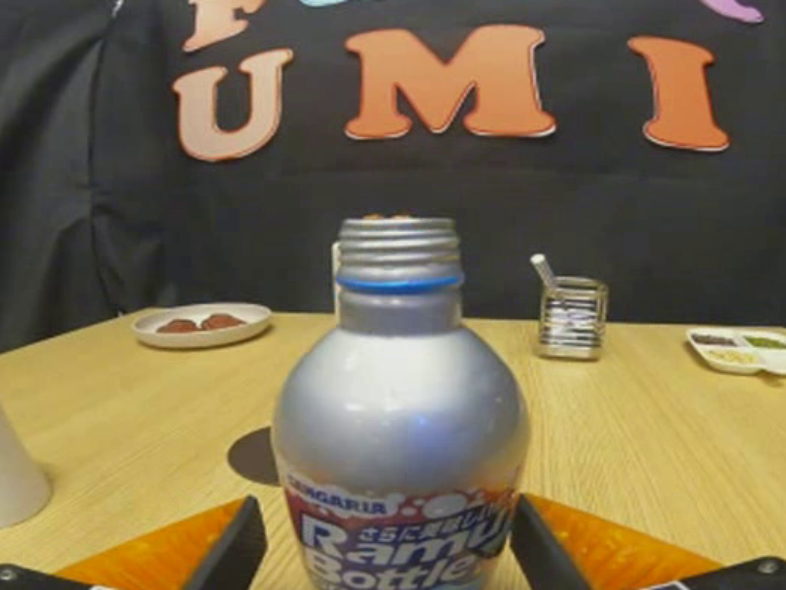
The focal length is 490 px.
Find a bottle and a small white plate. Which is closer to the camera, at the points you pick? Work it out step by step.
Bottle: at (402, 411), depth ≈ 11.0 cm
Small white plate: at (175, 340), depth ≈ 61.0 cm
Comparison: 11.0 < 61.0
Answer: bottle
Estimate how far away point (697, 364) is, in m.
0.50
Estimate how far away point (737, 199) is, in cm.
65.9
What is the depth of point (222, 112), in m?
0.87
